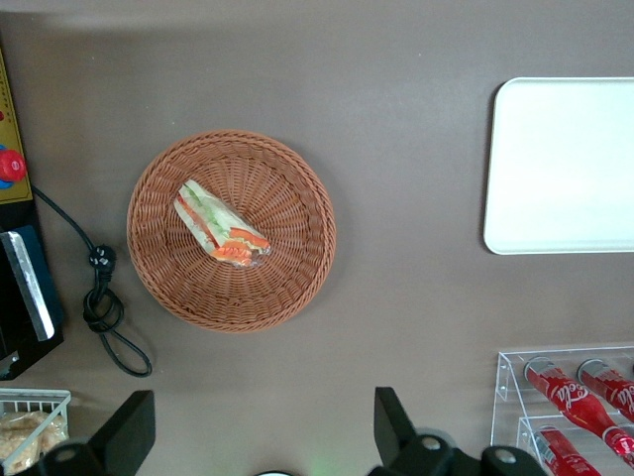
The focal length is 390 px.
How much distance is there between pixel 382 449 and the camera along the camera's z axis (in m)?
0.131

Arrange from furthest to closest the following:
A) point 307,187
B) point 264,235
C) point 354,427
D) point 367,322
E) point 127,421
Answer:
point 354,427 → point 367,322 → point 264,235 → point 307,187 → point 127,421

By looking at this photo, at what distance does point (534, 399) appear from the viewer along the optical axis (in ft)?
2.221

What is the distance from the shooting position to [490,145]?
581mm

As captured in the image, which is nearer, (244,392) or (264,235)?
(264,235)

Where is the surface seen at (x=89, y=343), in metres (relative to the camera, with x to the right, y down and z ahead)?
(-0.377, 0.165, 0.625)

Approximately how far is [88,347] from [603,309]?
86.2cm

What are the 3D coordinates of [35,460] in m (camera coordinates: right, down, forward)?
(-0.447, 0.342, 0.604)

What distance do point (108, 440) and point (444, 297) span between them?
23.12 inches

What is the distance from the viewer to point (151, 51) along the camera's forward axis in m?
0.535

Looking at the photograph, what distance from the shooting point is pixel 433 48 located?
0.549 metres

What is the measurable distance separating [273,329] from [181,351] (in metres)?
0.158

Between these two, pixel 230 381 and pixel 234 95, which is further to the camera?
pixel 230 381

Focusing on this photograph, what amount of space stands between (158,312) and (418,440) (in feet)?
1.931

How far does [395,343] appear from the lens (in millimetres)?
645

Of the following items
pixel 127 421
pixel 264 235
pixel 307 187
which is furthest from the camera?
pixel 264 235

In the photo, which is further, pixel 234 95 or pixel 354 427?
pixel 354 427

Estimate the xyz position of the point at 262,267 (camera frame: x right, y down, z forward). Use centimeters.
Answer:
(-8.9, 3.8, 59.6)

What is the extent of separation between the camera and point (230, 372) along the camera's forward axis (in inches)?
25.43

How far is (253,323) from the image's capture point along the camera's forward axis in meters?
0.569

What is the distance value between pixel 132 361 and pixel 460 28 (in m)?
0.723

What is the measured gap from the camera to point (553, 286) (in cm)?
63.4

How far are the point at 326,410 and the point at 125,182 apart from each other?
49.5 centimetres
